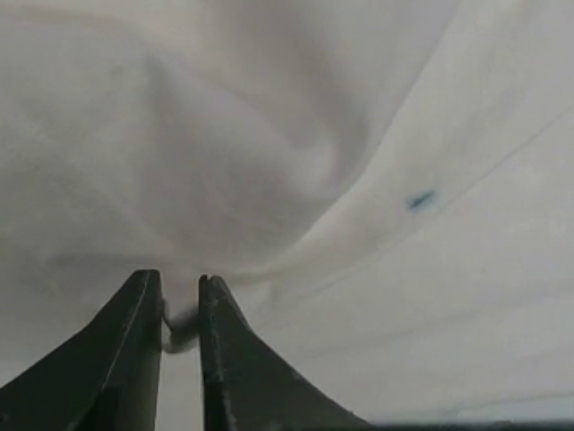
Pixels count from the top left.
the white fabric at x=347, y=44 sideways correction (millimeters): right by 44
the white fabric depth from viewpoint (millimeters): 175
